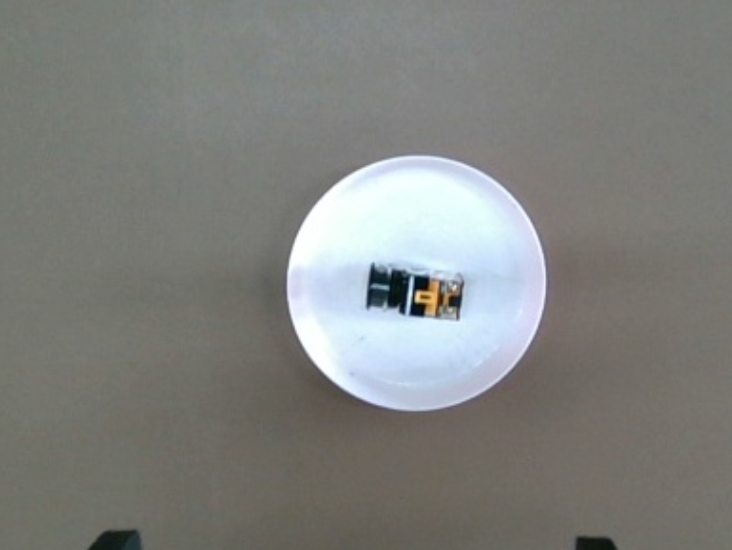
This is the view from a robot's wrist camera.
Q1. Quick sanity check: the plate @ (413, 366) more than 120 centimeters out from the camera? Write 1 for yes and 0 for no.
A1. 0

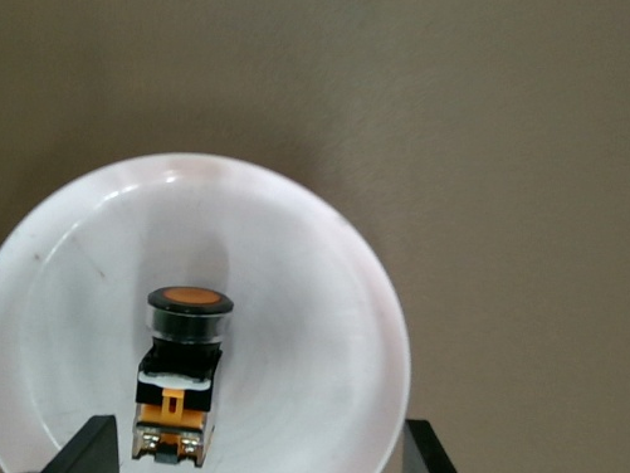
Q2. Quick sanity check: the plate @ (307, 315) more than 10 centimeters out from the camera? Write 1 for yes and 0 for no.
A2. 1

